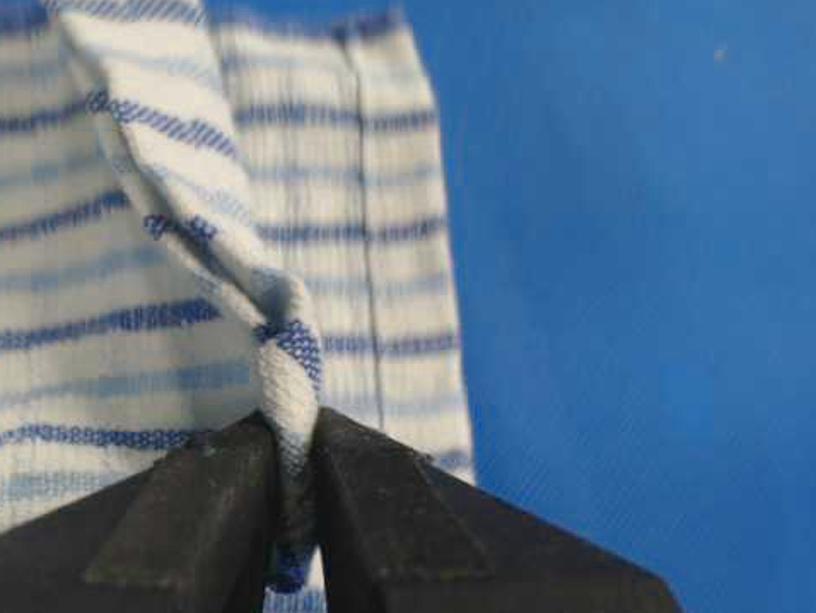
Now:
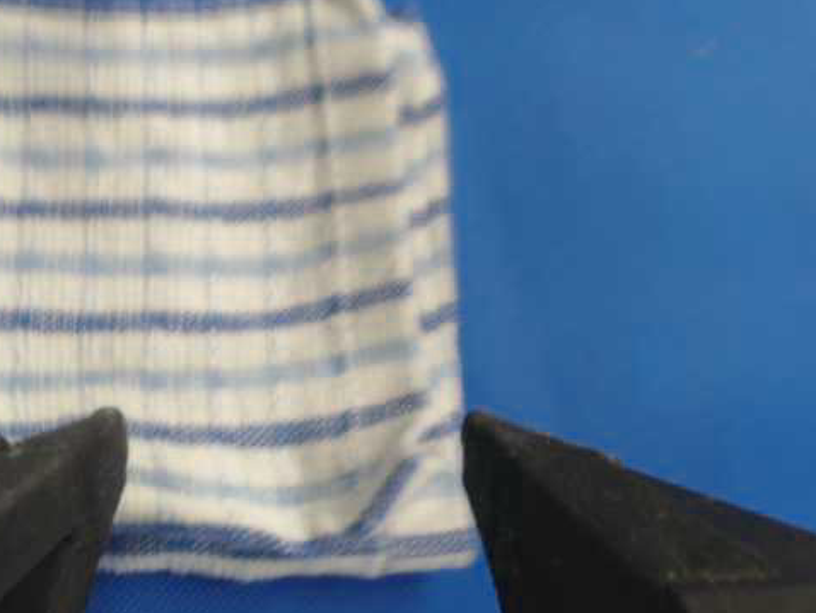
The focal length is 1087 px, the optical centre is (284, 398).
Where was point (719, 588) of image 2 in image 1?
on the gripper
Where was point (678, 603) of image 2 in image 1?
on the gripper
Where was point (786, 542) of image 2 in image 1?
on the gripper
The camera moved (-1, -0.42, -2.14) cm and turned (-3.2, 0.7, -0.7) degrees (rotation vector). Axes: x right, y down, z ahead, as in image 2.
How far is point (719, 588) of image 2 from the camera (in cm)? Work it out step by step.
Same point in image 1: it moves with the camera, so can't triangulate
Depth by eye ≈ 9.3 cm
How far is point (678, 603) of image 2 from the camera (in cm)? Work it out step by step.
Same point in image 1: it moves with the camera, so can't triangulate
Depth by eye ≈ 9.1 cm
